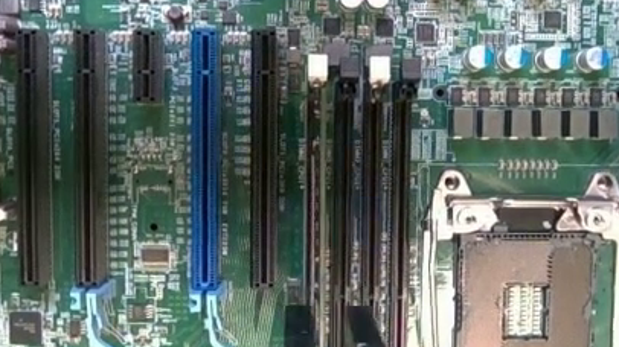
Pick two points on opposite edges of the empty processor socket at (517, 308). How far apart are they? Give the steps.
True span ≈ 4.8 cm
Edge pixels: (459, 308), (588, 310)
Apparent span = √((588 - 459)² + (310 - 308)²) = 129 px
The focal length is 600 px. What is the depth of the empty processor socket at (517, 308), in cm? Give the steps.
Depth = focal length · true span / apparent span = 600 · 4.8 / 129 = 22.3 cm
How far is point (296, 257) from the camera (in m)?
0.22
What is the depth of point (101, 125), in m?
0.21
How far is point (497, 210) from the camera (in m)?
0.22
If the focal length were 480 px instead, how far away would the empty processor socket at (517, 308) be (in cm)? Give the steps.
Depth = focal length · true span / apparent span = 480 · 4.8 / 129 = 17.9 cm
